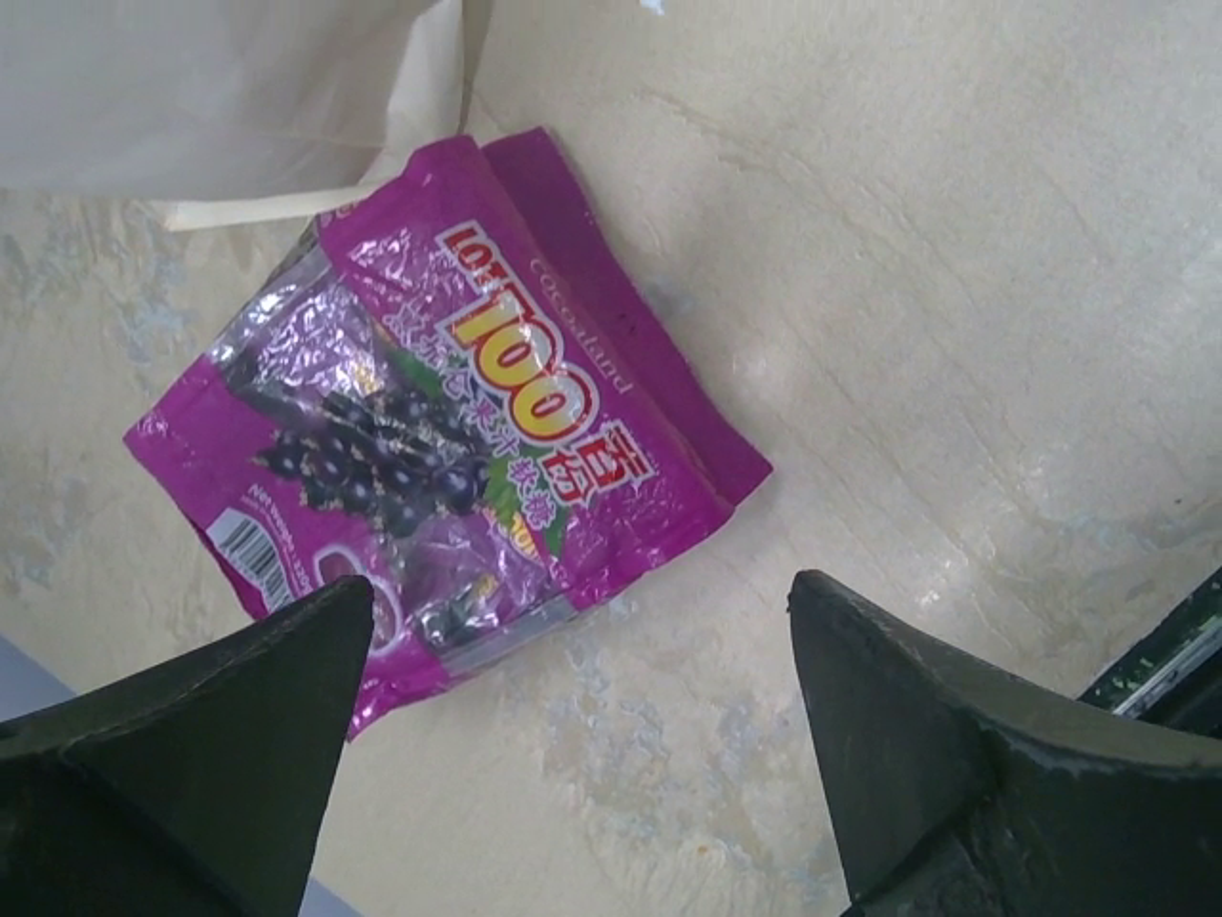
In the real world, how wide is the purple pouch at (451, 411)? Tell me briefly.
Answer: Best guess: 17.2 cm.
